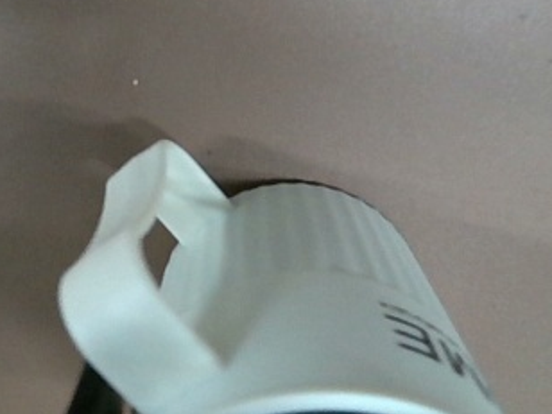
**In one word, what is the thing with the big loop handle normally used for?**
Drinking

**Looking at this photo, is the spot at <167, 43> or the cup at <309, 389> farther from where the picture was taken?**
spot at <167, 43>

**What's the z-distance of the spot at <190, 43> from the camera? (Unit: cm) Digits only.**
17.6

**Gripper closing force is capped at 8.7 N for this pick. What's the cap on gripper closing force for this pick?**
The closing force is capped at 8.7 N.

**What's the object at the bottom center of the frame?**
a white mug

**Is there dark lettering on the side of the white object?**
Yes, there's dark lettering on its side.

